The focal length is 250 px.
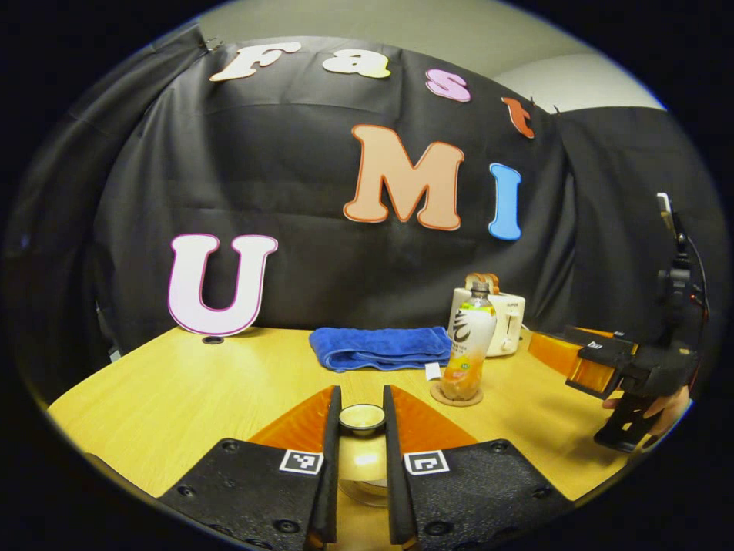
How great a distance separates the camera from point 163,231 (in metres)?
0.475

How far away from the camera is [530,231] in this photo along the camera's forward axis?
67.1cm

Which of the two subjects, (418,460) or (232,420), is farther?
(232,420)

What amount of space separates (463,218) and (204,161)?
0.753 metres

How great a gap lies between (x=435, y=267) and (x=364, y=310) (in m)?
0.234

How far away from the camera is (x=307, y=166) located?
0.572 m

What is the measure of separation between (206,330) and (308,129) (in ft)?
2.137

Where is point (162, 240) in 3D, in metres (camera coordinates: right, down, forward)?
(-0.532, -0.106, 0.473)

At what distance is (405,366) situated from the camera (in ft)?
1.422

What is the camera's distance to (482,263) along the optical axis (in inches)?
26.41

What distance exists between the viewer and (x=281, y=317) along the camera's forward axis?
60.5 centimetres

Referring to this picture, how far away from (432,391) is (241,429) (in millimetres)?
281

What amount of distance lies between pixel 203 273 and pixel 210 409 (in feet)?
1.380

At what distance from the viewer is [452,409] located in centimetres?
28.3

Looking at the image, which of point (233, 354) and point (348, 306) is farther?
point (348, 306)

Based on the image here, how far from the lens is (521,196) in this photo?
66.8cm

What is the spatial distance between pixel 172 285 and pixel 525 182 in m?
1.122

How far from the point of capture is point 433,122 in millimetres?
620

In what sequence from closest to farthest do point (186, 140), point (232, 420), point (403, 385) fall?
point (232, 420) < point (403, 385) < point (186, 140)

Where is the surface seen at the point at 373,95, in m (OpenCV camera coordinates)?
(0.024, -0.658, 0.591)

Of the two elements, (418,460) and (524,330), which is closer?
(418,460)

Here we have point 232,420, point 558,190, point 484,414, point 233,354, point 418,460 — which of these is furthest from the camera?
point 558,190

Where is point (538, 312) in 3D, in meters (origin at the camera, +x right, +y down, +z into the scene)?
(0.570, 0.136, 0.667)
